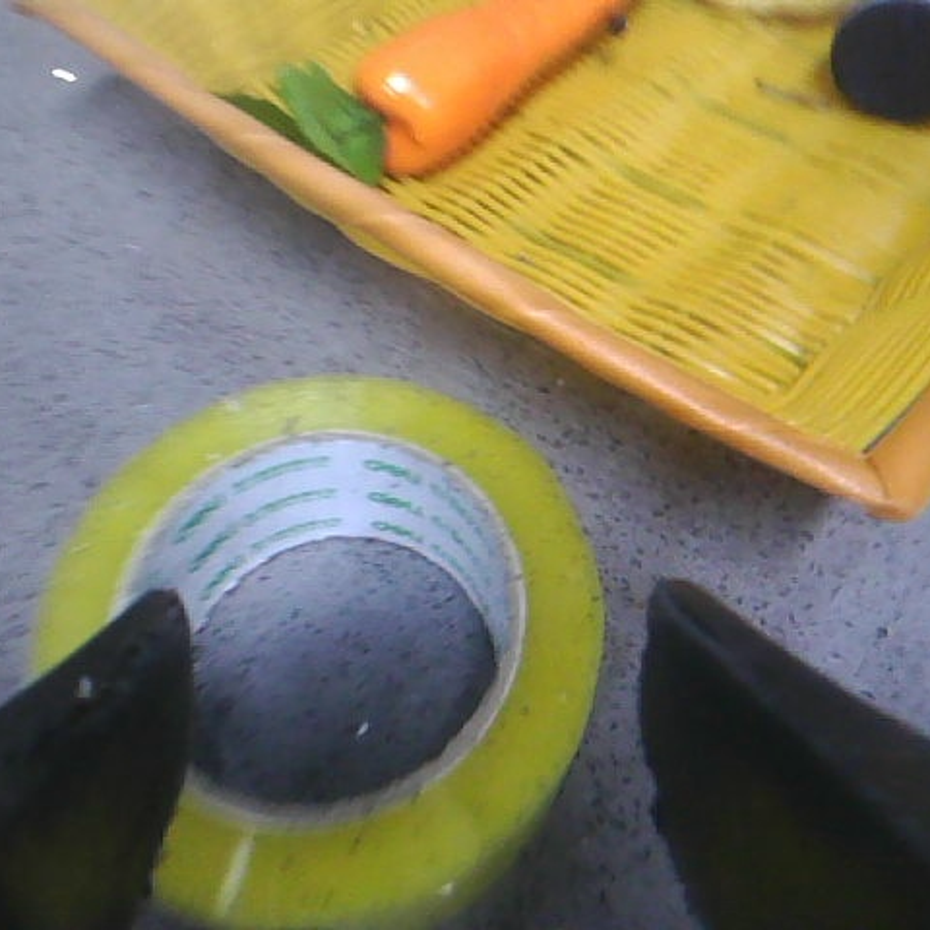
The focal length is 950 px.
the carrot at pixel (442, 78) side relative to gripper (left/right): Right
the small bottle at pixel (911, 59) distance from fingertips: 0.282 metres
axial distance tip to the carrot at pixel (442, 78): 0.211 metres
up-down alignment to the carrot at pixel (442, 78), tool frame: Up by 0.069 metres
